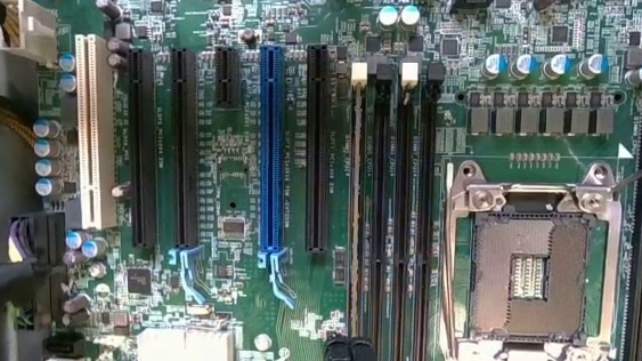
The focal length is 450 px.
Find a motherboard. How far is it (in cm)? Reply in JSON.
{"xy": [300, 146], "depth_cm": 20.5}
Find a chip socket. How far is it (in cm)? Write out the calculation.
Position in the image: (530, 257)
Opposite edges: (526, 340), (534, 213)
Span in the image = sqrt((534 - 526)**2 + (340 - 213)**2) = 127 px
Physical span ~ 5.7 cm
Distance from the camera = focal length * physical span / span in the image = 450 * 5.7 / 127 = 20.2 cm
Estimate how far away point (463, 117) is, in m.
0.198
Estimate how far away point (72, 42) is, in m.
0.209
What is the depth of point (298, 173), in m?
0.207
